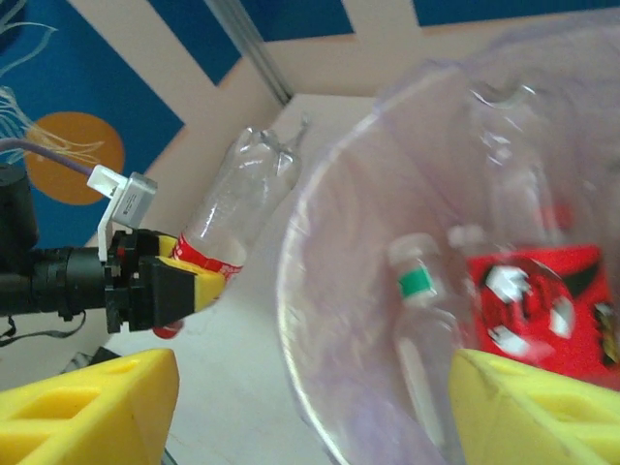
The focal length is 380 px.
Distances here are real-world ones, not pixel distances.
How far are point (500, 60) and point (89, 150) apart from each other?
67.2 centimetres

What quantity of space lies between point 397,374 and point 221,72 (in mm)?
738

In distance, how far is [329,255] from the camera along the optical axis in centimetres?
26.2

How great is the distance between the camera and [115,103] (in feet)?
2.234

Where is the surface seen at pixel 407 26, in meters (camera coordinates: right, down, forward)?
(0.157, -0.325, 0.597)

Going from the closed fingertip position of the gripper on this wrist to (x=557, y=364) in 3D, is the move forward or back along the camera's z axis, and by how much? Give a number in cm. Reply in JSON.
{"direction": "forward", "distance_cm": 9.3}

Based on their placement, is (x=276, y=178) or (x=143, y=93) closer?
(x=276, y=178)

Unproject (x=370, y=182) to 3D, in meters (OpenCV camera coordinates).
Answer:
(0.044, -0.035, 0.270)

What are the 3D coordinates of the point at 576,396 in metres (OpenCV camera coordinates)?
(0.050, 0.030, 0.070)

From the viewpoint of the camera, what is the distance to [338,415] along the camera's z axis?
17.8cm

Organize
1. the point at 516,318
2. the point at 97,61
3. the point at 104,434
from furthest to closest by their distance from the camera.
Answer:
the point at 97,61
the point at 516,318
the point at 104,434

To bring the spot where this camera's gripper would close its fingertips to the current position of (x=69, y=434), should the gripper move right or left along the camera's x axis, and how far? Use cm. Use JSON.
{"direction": "left", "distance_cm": 3.8}

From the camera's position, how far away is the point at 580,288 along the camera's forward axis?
0.624 ft

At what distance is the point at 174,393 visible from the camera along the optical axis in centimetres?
9.5

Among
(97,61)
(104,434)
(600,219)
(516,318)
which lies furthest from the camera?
(97,61)

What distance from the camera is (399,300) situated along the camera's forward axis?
0.309 meters

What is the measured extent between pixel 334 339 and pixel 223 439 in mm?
357

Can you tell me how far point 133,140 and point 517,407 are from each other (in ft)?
2.556

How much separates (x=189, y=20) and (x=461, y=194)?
678mm

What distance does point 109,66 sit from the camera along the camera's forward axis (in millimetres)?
660

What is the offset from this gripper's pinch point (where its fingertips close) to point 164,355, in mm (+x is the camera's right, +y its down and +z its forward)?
(-35, -5, -7)

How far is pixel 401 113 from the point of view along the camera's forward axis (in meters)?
0.251

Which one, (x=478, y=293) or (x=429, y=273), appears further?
(x=429, y=273)

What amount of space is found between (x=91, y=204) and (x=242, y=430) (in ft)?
1.586

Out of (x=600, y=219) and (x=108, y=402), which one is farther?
(x=600, y=219)

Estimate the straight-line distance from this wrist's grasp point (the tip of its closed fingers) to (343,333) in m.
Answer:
0.170

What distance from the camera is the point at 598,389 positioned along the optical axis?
7.1 cm
